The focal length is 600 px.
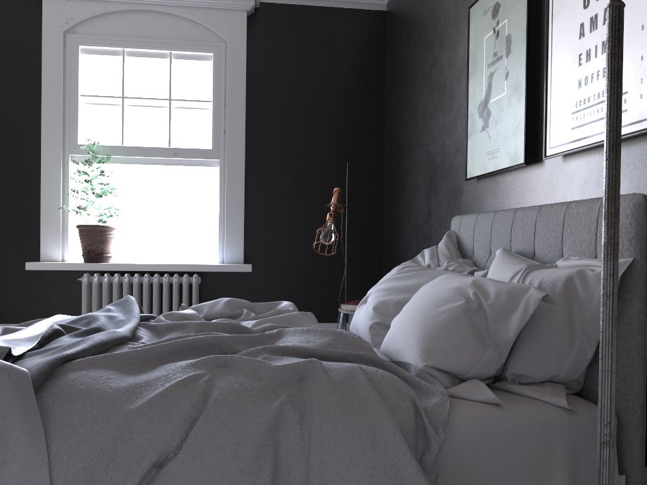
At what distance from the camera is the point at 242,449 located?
5.71 feet

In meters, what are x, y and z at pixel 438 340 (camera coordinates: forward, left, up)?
(2.20, -0.42, -0.36)

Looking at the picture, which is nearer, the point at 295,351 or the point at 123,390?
the point at 123,390

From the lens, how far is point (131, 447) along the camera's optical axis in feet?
5.67

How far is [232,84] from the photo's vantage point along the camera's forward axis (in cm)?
574

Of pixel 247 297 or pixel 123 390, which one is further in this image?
pixel 247 297

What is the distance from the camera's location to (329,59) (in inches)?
237

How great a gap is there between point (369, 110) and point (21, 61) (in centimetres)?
330

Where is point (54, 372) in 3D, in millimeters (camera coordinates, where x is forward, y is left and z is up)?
(1921, 859, -418)

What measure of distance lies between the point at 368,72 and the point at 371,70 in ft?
0.13

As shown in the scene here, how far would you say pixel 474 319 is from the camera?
221 centimetres

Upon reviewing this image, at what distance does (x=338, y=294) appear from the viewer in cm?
603

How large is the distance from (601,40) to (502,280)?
1.02 meters

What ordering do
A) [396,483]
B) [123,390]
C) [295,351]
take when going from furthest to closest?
1. [295,351]
2. [123,390]
3. [396,483]

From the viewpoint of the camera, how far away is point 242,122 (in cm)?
576

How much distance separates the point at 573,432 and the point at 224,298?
182 centimetres

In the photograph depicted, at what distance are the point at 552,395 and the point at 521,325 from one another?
0.84 feet

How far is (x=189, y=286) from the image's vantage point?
563 centimetres

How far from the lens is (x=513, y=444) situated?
1.95 meters

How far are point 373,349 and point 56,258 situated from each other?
13.4 feet

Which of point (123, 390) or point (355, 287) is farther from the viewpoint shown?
point (355, 287)

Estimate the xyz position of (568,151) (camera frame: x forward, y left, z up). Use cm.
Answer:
(261, -105, 39)

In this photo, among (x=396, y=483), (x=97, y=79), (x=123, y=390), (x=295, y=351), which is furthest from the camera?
(x=97, y=79)
